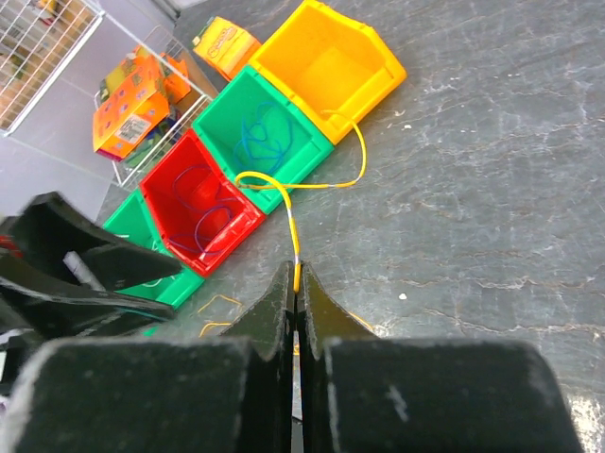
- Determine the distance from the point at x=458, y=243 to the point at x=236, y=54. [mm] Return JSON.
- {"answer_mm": 437}
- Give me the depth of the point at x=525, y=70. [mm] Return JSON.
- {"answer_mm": 389}
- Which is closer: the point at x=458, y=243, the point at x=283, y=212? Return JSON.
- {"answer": "point at x=458, y=243"}
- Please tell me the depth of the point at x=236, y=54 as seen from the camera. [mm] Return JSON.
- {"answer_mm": 573}
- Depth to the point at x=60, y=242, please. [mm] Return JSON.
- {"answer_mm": 297}
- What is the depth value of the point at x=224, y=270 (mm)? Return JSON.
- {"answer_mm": 511}
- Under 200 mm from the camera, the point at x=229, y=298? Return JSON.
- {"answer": false}
